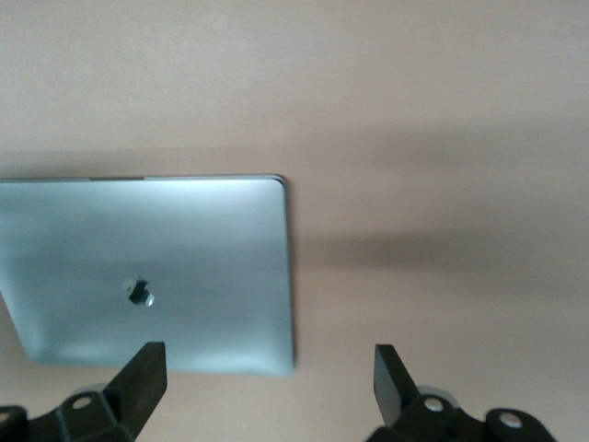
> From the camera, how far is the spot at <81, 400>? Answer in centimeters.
10.5 centimeters
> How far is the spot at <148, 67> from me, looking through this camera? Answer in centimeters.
29.1 centimeters
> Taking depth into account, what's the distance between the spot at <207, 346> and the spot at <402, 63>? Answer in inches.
12.7 inches
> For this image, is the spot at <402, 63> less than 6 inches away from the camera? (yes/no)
no
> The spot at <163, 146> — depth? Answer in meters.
0.312 meters
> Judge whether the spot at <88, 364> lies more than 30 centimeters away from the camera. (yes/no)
yes
